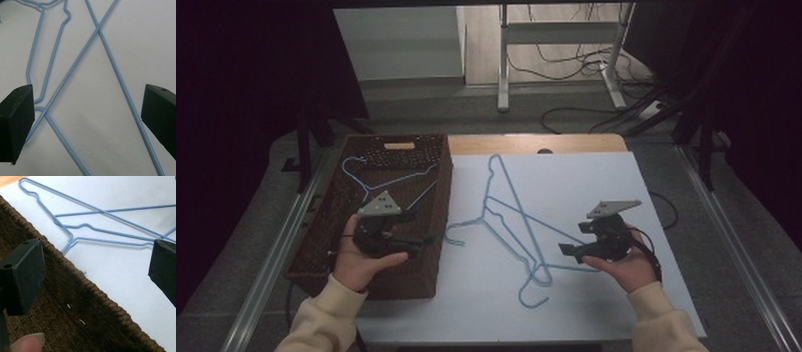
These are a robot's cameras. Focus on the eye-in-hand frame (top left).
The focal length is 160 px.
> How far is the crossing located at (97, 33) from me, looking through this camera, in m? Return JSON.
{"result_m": 0.233}
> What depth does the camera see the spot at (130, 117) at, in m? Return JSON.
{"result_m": 0.176}
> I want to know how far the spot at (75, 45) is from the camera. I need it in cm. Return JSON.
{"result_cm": 22.5}
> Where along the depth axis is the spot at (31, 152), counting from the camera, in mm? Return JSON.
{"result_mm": 162}
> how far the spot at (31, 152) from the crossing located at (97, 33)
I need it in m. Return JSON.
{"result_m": 0.179}
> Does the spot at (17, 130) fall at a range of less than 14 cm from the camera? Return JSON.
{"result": true}
